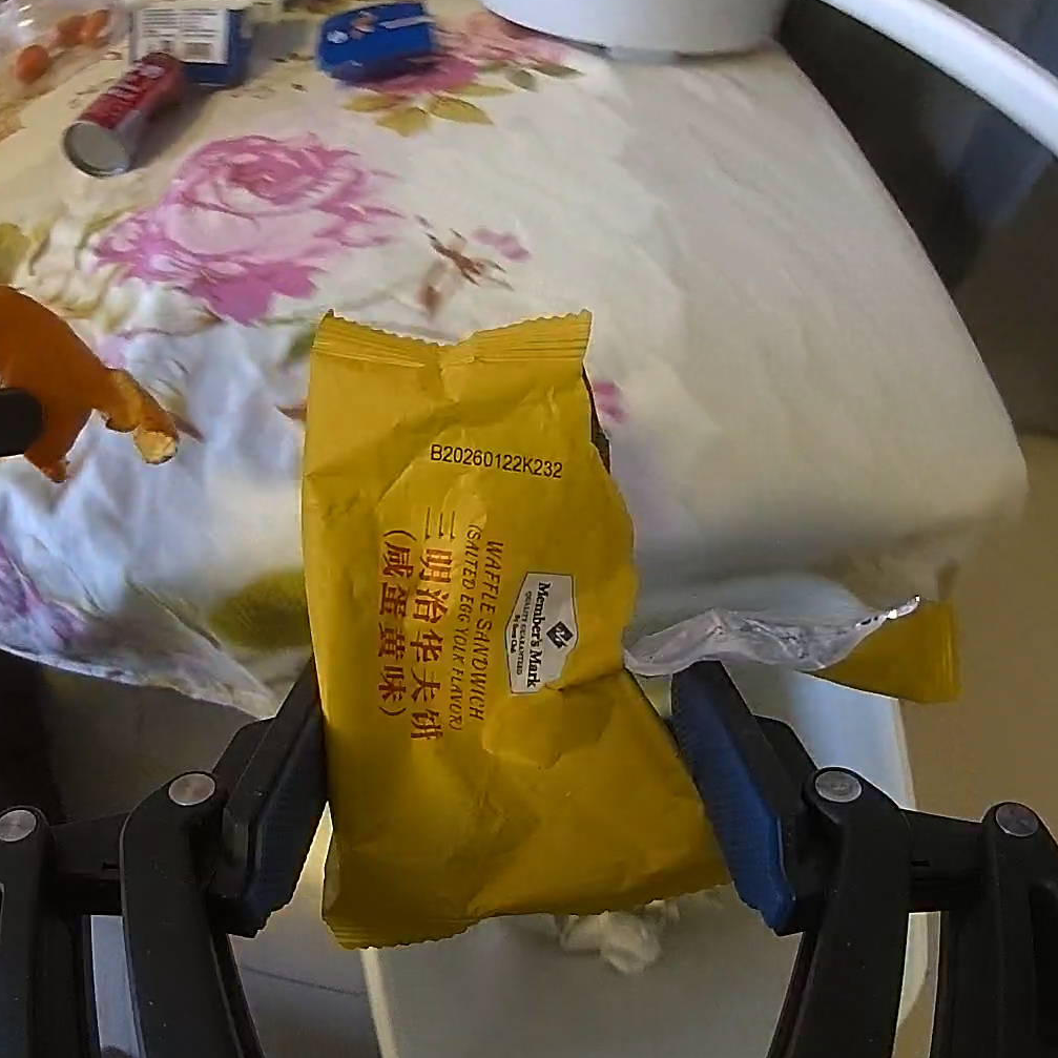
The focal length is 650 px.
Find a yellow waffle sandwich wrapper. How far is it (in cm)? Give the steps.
Position in the image: (481, 599)
Edges: (313, 638), (637, 591)
Span in the image = sqrt((637 - 313)^2 + (638 - 591)^2) = 327 px
Physical span: about 5.8 cm
Depth = focal length * physical span / span in the image = 650 * 5.8 / 327 = 11.5 cm
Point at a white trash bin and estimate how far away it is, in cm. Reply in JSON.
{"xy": [618, 1040], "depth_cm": 25.6}
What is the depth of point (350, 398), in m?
0.117
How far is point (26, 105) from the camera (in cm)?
37.0
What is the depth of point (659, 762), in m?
0.100
